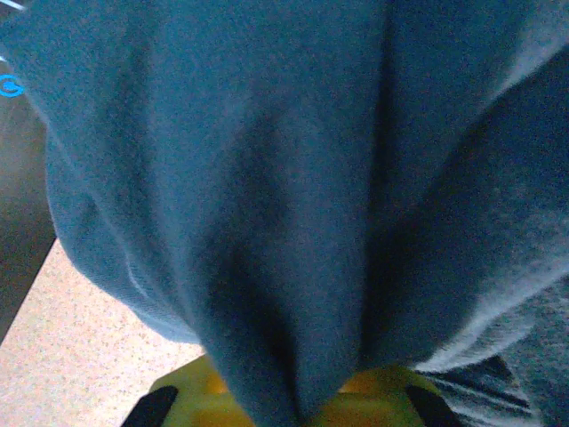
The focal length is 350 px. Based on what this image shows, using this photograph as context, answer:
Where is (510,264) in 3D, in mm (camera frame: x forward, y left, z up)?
(70, -46, -10)

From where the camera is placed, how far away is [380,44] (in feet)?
0.215

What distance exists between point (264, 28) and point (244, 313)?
5.8cm

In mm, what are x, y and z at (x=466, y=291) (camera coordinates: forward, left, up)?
(71, -37, -15)

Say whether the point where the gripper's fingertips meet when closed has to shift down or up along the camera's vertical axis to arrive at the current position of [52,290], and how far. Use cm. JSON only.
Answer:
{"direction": "down", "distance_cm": 4.7}

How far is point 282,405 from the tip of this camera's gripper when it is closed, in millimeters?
36

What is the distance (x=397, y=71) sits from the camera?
0.218ft

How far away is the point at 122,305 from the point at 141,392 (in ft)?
0.264

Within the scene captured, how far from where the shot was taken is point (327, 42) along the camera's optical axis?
66 mm

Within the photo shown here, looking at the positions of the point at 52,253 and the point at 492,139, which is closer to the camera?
the point at 492,139

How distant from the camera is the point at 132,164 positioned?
0.275ft

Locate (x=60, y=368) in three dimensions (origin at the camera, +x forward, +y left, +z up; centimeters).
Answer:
(38.1, 24.9, -16.8)

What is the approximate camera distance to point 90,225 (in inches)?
4.26

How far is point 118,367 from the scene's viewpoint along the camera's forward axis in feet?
1.078

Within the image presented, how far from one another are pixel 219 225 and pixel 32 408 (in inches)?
19.90

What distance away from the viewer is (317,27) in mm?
66

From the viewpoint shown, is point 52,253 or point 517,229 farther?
point 52,253

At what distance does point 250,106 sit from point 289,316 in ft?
0.142

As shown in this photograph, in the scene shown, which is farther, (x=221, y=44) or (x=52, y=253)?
(x=52, y=253)

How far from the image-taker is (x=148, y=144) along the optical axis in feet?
0.268

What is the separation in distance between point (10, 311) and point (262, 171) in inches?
19.39

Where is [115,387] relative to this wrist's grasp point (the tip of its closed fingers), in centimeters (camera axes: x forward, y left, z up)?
(24.0, 16.6, -13.0)

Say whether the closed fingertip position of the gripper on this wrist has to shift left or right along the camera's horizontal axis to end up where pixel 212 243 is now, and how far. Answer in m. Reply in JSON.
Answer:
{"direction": "left", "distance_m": 0.017}

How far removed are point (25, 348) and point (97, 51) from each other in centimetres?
47.7

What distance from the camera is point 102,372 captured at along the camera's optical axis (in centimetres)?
34.2
